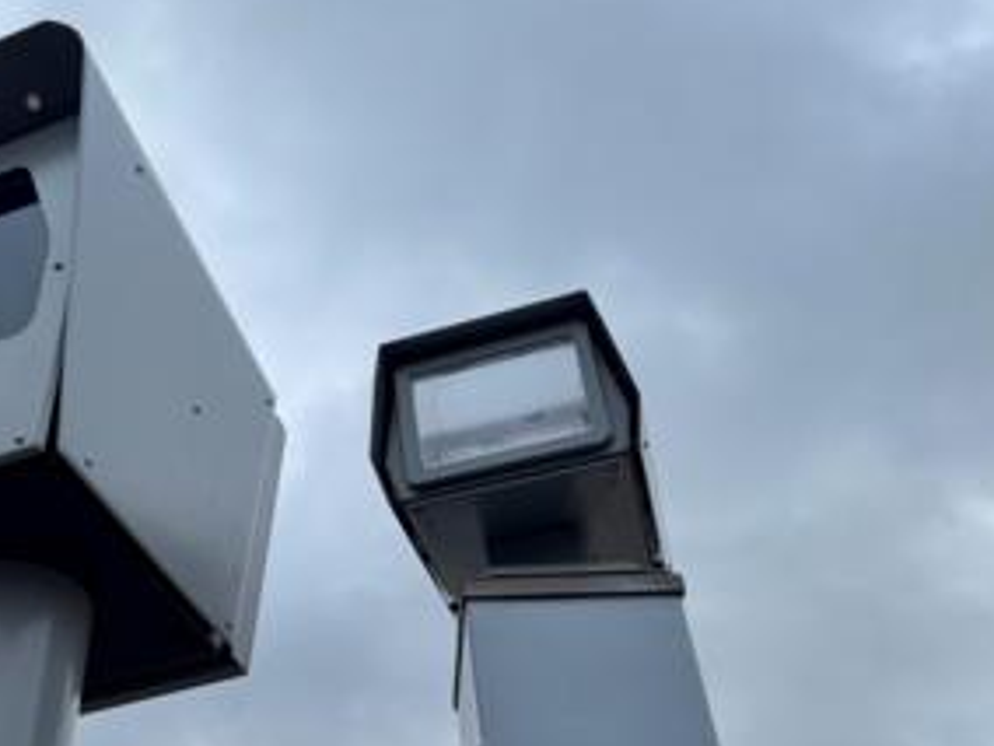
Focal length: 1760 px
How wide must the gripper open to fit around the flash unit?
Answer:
0.29 m
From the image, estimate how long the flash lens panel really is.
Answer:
0.19 m
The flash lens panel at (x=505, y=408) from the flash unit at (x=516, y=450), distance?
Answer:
0.06 m
